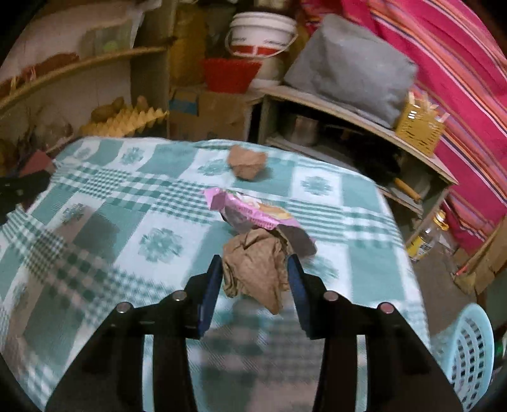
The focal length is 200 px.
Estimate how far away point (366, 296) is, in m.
0.164
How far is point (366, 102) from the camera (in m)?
0.515
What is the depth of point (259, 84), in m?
0.705
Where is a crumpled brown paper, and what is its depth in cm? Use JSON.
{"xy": [253, 263], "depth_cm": 10.6}
